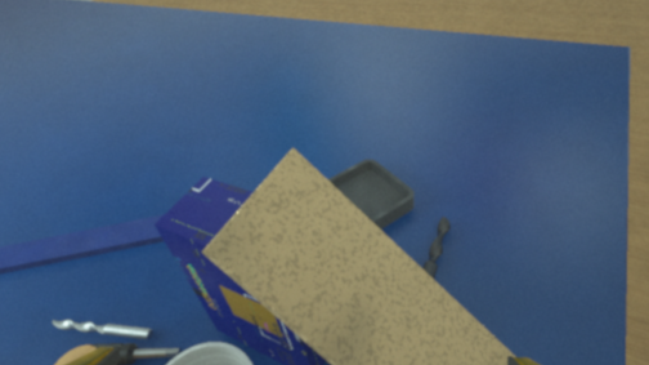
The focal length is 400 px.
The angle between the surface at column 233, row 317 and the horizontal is 90°.
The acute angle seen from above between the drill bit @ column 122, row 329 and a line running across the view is 10°.
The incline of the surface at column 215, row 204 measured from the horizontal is 0°.
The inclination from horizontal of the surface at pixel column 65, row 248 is 1°.
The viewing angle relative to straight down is 47°.
